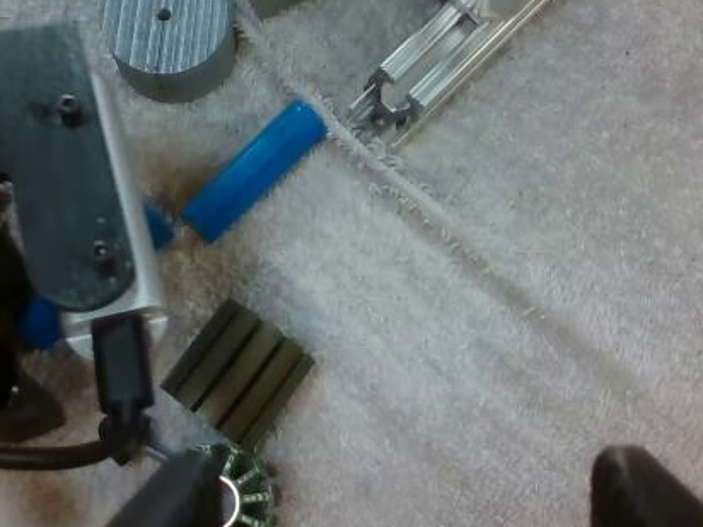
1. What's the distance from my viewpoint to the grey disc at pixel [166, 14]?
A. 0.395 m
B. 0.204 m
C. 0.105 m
A
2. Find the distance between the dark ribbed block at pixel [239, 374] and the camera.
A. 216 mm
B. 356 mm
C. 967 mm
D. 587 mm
B
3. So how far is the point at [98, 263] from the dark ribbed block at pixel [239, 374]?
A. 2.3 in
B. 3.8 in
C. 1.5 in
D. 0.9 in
B
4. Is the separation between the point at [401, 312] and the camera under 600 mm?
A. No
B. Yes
B
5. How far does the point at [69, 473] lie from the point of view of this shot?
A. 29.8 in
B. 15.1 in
B
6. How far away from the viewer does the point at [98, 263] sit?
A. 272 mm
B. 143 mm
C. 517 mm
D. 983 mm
A
